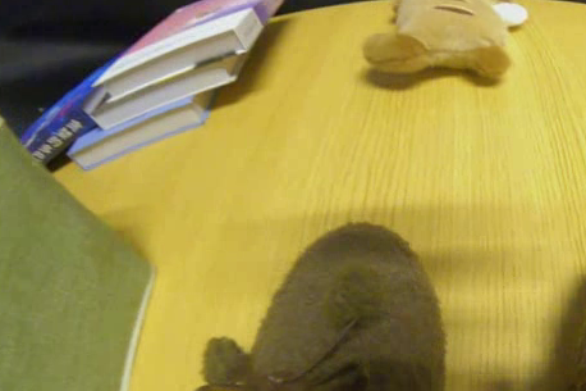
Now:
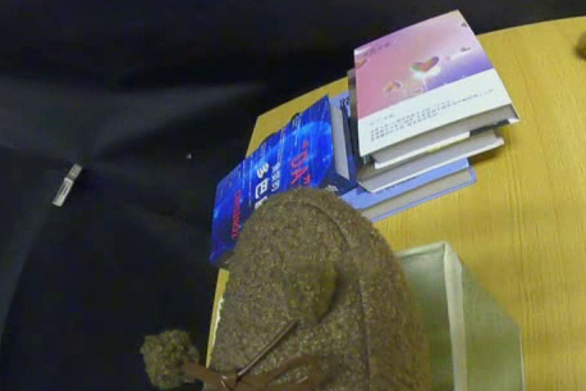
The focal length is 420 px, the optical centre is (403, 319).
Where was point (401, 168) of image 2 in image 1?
[131, 103]
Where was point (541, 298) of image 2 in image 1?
[194, 243]
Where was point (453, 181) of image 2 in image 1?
[177, 121]
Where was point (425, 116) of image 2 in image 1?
[161, 48]
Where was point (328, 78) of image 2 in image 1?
hidden
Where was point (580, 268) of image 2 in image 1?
[249, 210]
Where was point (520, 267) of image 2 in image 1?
[190, 209]
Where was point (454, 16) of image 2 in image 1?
out of view
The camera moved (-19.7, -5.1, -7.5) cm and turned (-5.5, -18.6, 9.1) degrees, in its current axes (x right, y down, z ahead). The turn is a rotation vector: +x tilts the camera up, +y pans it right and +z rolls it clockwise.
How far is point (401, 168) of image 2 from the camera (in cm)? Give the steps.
Same point in image 1: (131, 103)
Lens distortion: too large to triangulate
Estimated depth ≈ 41.3 cm
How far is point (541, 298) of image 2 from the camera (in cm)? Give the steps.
Same point in image 1: (194, 243)
Lens distortion: too large to triangulate
Estimated depth ≈ 37.8 cm
